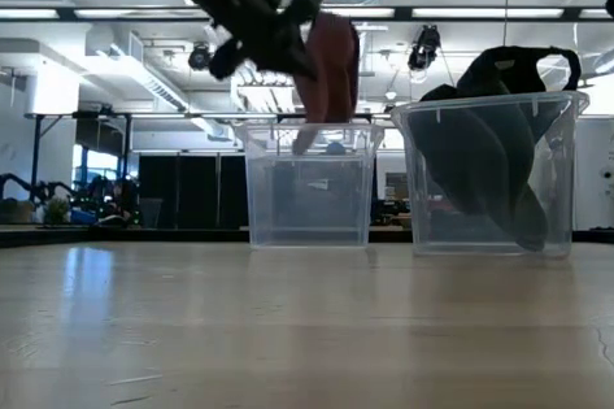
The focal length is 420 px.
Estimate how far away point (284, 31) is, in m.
0.50
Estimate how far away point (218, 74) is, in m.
0.56
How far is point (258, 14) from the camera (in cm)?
48.5
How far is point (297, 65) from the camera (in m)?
0.54
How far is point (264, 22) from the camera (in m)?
0.49
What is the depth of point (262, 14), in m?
0.49
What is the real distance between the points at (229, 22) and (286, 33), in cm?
6.6
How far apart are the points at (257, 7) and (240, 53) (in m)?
0.09
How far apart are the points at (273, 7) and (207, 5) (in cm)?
7.7
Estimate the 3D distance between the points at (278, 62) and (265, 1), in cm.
7.2
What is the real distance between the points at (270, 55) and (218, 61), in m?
0.08
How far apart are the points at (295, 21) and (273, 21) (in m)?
0.04
